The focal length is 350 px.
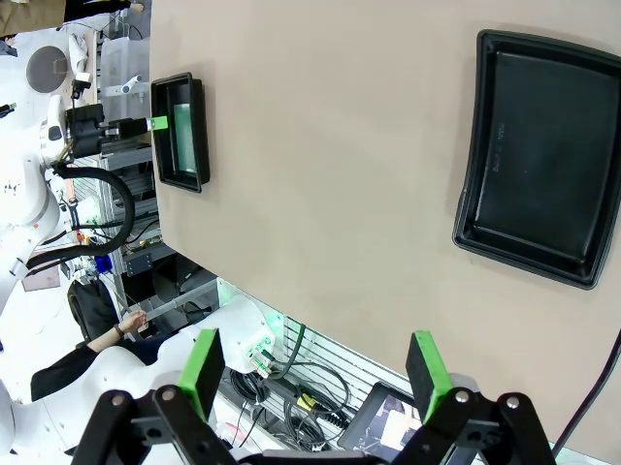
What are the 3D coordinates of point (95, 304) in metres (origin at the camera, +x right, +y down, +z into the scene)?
(-1.094, 0.320, 1.523)

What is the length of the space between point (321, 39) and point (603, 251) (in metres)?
0.348

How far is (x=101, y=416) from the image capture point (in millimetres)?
82

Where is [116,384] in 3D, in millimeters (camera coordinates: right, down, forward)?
(-373, 275, 560)

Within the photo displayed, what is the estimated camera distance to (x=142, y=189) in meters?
2.013

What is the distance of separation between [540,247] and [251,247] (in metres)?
0.398

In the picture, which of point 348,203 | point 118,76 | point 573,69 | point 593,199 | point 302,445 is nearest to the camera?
point 573,69

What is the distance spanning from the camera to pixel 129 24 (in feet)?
7.014

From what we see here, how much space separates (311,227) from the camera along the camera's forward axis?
1.437ft

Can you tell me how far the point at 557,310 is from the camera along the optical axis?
10.60 inches

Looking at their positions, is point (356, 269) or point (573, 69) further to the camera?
point (356, 269)

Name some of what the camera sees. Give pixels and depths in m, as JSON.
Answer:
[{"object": "empty twin tray", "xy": [543, 156], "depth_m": 0.242}]

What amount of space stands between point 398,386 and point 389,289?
1.056 ft

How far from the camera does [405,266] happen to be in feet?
1.211

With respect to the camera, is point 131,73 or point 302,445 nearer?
point 302,445

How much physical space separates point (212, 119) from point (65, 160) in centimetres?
26.3

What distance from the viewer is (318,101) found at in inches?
14.61

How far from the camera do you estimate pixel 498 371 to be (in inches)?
12.87
